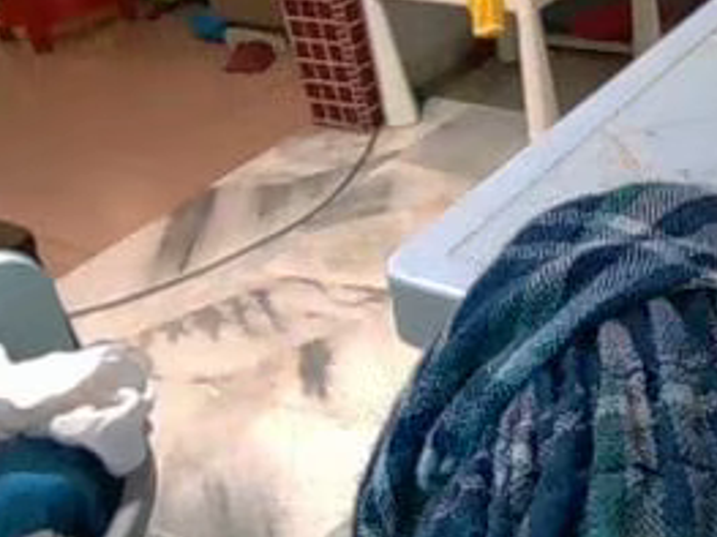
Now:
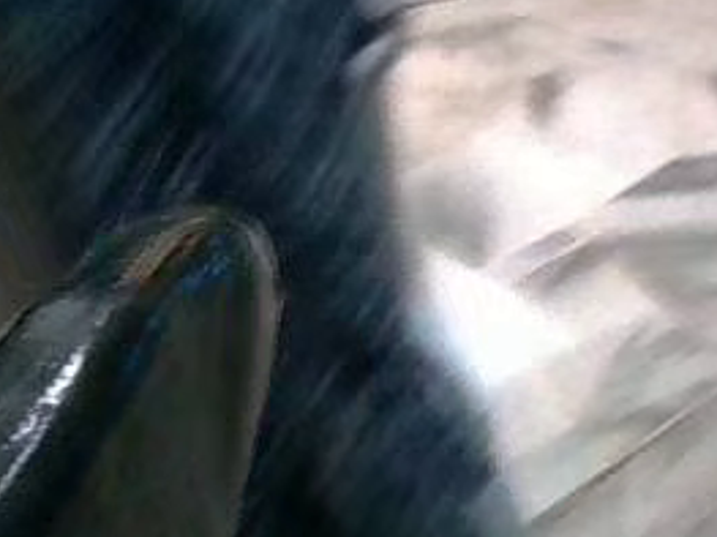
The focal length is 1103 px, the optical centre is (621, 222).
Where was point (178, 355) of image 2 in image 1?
on the gripper
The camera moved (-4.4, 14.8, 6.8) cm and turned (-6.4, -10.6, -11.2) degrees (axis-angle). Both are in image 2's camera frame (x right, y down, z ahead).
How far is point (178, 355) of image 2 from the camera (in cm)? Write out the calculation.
Same point in image 1: it moves with the camera, so can't triangulate
Estimated depth ≈ 7.6 cm
